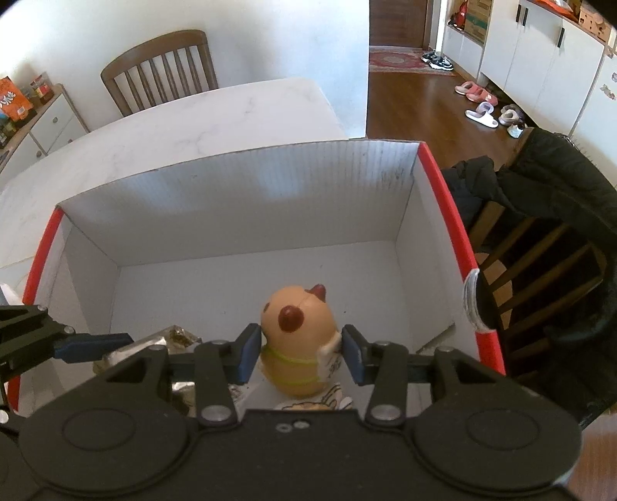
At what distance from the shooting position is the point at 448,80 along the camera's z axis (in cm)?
178.5

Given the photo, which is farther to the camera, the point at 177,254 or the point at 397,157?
the point at 177,254

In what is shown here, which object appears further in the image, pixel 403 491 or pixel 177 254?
pixel 177 254

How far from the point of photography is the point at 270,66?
36.68 inches

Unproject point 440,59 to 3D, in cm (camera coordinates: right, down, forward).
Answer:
(120.7, -180.3, 183.9)

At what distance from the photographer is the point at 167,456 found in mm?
38

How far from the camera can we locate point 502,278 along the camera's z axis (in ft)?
1.609

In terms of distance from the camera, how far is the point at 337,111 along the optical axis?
116.5 centimetres

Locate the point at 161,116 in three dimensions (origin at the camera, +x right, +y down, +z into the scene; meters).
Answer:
(-0.243, -0.253, 0.403)

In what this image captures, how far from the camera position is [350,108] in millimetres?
1153

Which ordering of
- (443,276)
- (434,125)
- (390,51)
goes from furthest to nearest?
1. (390,51)
2. (434,125)
3. (443,276)

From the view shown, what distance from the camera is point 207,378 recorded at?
73 millimetres

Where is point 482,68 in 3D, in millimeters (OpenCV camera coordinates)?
(1390, -1514, 1502)

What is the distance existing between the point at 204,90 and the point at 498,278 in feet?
3.778

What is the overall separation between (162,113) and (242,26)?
0.691 metres

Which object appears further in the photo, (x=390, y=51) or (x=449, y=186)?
(x=390, y=51)

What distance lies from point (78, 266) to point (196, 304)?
0.376 ft

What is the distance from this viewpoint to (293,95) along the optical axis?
381 millimetres

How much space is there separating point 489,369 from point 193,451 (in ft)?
0.273

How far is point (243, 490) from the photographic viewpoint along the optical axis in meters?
0.033

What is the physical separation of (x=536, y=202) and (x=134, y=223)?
0.520m

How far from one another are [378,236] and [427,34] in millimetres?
2971

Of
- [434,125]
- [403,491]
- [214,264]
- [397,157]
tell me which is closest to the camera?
[403,491]
